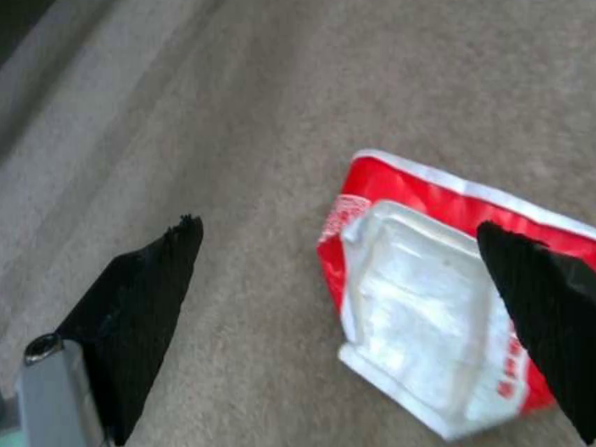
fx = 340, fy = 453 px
<question>Report the point-to-point distance between the spot at pixel (562, 295) and the spot at pixel (281, 21).
Options: 27.6 inches | 13.2 inches</question>
<answer>13.2 inches</answer>
<question>What's the distance to the red-and-white packet at (432, 306) from the camera position?
Options: 11.8 inches | 4.0 inches | 2.3 inches | 6.8 inches</question>
<answer>6.8 inches</answer>
<question>Is the spot at pixel (355, 376) nearer to the camera than the spot at pixel (281, 21), or the other way round?
Options: the spot at pixel (355, 376) | the spot at pixel (281, 21)</question>
<answer>the spot at pixel (355, 376)</answer>
<question>The spot at pixel (407, 441) or the spot at pixel (228, 89): which one is farther away from the camera?
Options: the spot at pixel (407, 441) | the spot at pixel (228, 89)</question>
<answer>the spot at pixel (228, 89)</answer>
